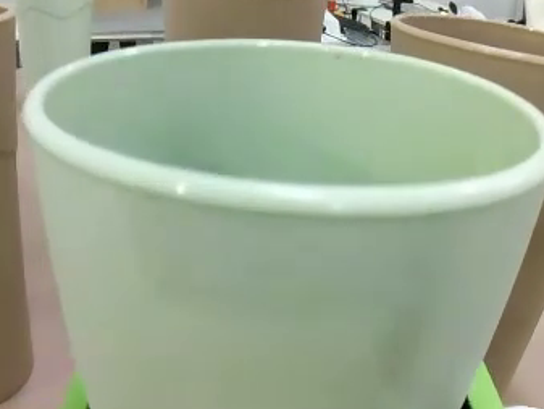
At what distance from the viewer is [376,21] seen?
2.129 m

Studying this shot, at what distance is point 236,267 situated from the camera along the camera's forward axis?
0.203ft

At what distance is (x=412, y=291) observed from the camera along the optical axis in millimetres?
66

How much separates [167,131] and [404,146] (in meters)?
0.046

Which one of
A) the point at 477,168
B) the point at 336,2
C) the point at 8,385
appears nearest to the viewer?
the point at 477,168

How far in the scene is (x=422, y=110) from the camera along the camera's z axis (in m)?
0.110

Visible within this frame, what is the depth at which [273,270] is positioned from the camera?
2.43 inches

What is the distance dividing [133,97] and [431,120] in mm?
56

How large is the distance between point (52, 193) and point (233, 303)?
0.027 m

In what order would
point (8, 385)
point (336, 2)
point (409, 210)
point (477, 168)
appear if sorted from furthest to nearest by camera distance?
point (336, 2) > point (8, 385) > point (477, 168) > point (409, 210)

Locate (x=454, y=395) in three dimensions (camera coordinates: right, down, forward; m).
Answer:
(0.029, 0.030, 0.086)

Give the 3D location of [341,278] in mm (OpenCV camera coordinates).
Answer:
(8, 8, 63)

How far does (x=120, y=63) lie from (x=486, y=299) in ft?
0.234

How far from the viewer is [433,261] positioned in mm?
65

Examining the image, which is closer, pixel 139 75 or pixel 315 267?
pixel 315 267

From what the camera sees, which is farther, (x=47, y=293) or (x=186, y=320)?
(x=47, y=293)

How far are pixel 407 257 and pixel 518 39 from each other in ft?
0.640

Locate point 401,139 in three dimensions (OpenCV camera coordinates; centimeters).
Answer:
(2.6, -1.3, 11.4)

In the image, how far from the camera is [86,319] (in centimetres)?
7.6

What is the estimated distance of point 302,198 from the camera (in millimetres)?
59

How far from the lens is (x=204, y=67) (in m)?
0.112

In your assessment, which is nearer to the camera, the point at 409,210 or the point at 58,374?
the point at 409,210

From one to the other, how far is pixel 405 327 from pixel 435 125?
0.051 meters
